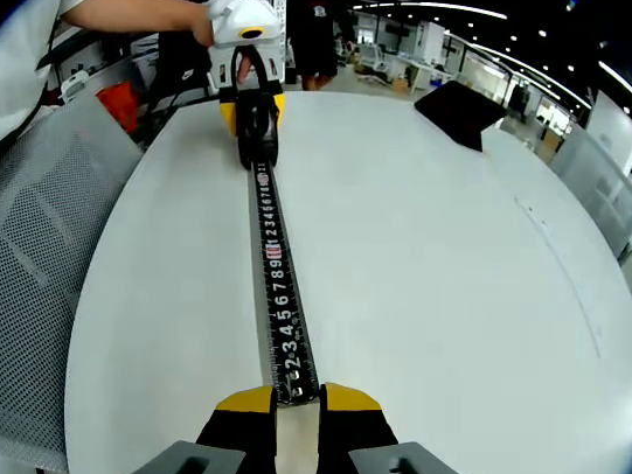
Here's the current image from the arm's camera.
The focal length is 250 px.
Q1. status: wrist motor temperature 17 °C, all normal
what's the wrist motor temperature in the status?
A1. 17 °c

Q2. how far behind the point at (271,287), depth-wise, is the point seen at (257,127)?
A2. 8.2 centimetres

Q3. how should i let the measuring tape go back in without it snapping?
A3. guide it back in slowly

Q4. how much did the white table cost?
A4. i can't tell the price of the table from a photo.

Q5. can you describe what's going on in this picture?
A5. a black strip with white numbers is stretched out over a white tabletop, with a black and yellow gripper at the near end and another gripper at the far end. someone's hand is by the far gripper, and a dark angular object sits farther back on the table. behind it all is an office-like room with bright ceiling lights.

